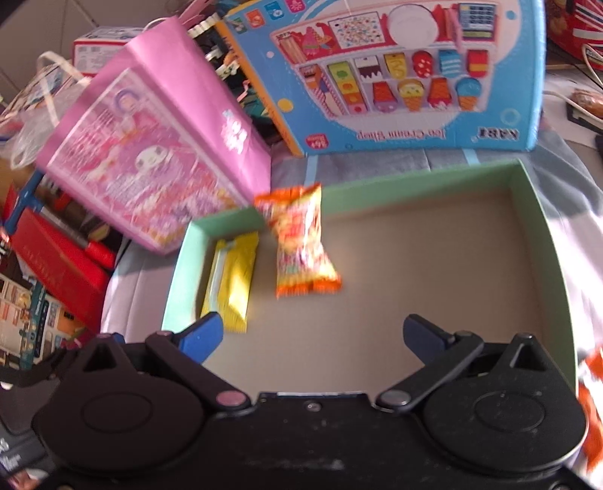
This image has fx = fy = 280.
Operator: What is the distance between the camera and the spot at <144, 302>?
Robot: 15.4 in.
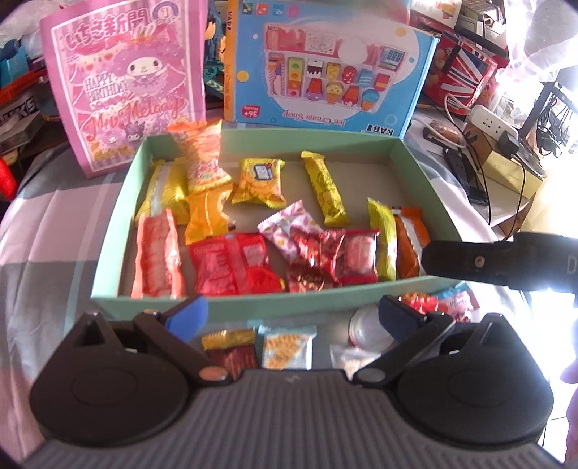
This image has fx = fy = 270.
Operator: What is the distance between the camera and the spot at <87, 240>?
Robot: 10.5 in.
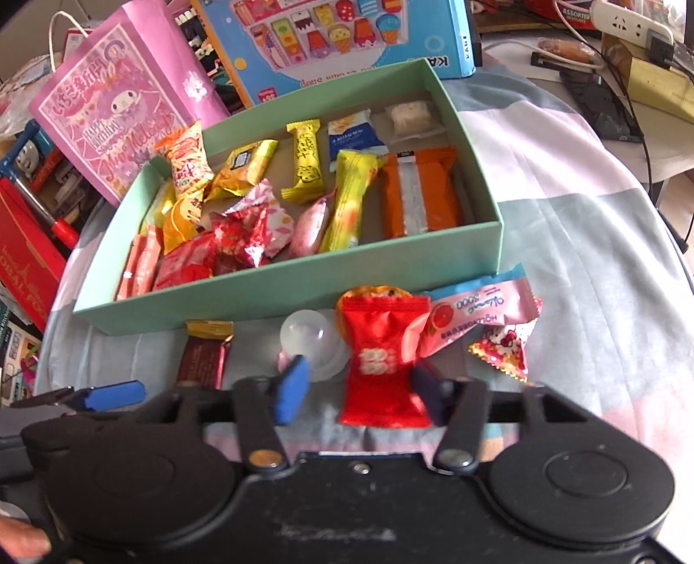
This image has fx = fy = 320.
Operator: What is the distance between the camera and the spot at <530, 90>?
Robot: 10.7 in.
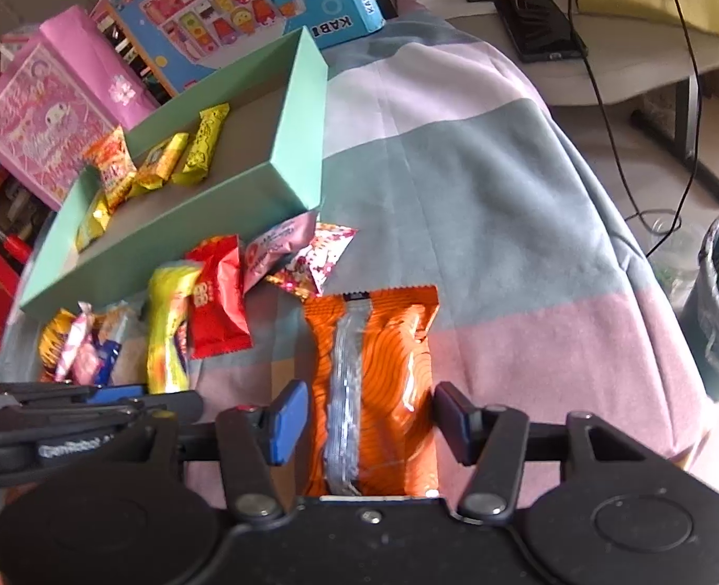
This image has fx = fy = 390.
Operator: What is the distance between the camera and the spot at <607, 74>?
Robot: 11.3 in.
